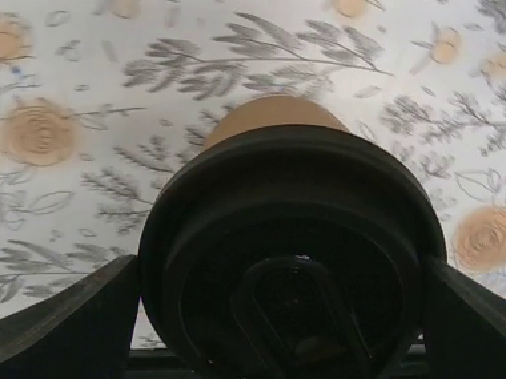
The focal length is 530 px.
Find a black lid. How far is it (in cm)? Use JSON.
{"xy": [285, 244], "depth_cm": 13.5}
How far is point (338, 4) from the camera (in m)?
0.212
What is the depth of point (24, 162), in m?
0.221
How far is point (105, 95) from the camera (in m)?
0.214
